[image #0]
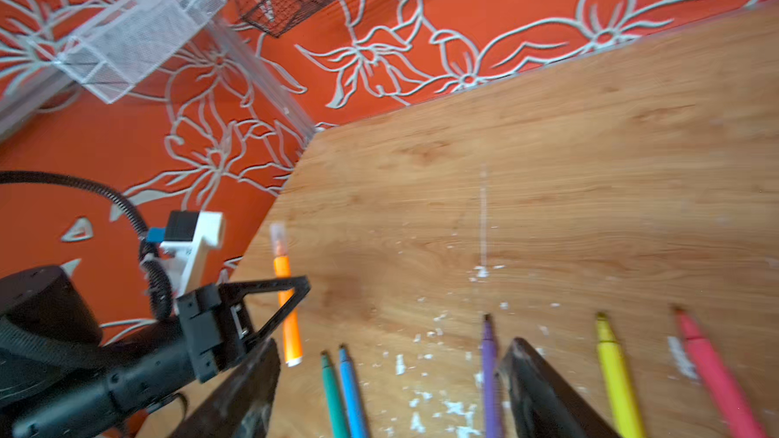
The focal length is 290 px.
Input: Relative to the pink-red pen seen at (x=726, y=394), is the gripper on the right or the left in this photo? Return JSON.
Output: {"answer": "left"}
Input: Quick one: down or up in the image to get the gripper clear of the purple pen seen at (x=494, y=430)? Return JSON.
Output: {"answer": "up"}
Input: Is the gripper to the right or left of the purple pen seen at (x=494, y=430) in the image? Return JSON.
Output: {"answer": "left"}
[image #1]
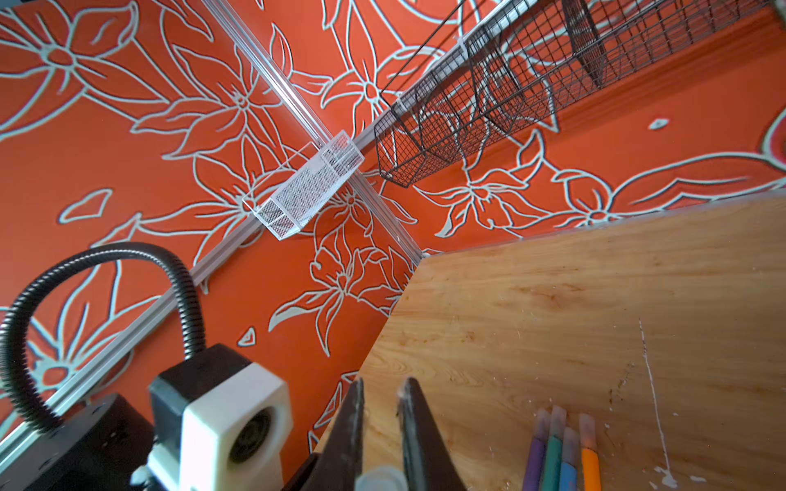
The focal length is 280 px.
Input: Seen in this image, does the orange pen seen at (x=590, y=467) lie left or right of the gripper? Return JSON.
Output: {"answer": "right"}
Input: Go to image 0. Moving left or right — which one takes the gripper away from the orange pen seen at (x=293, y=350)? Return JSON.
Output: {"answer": "right"}
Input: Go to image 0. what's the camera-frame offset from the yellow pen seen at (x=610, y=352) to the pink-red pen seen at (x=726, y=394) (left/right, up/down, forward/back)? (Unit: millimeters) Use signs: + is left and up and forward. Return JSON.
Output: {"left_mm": -47, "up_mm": -4, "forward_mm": -43}
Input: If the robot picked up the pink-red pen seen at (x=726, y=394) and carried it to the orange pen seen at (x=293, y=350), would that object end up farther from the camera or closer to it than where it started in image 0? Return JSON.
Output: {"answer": "farther"}
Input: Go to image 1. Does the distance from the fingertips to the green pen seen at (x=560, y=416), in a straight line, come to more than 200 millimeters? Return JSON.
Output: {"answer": true}
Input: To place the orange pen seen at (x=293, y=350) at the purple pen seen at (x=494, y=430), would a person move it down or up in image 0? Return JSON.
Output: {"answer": "down"}
